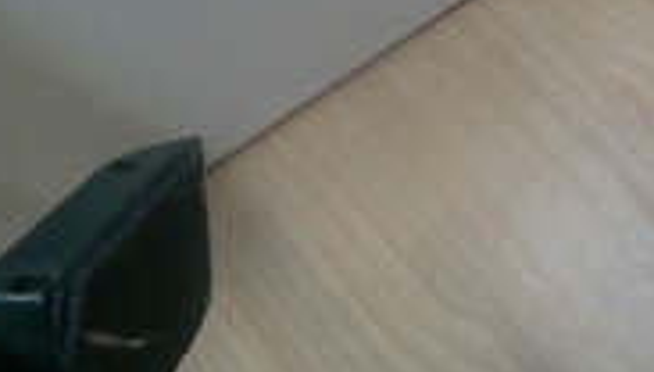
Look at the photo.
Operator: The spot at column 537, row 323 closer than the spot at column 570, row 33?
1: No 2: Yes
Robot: 2: Yes
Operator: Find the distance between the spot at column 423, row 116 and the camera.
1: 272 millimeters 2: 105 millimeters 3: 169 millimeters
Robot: 1: 272 millimeters
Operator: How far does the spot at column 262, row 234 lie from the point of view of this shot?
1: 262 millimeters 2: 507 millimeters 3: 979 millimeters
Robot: 1: 262 millimeters
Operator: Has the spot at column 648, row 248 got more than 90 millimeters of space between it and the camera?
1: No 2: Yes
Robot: 2: Yes
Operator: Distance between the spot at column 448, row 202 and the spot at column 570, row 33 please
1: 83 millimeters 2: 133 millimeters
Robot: 1: 83 millimeters
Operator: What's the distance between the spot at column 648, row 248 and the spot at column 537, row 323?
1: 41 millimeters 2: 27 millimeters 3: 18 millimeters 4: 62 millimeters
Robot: 1: 41 millimeters
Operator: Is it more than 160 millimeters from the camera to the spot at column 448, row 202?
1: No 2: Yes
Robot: 2: Yes
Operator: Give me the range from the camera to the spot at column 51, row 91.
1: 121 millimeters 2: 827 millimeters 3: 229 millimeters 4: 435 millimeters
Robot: 3: 229 millimeters
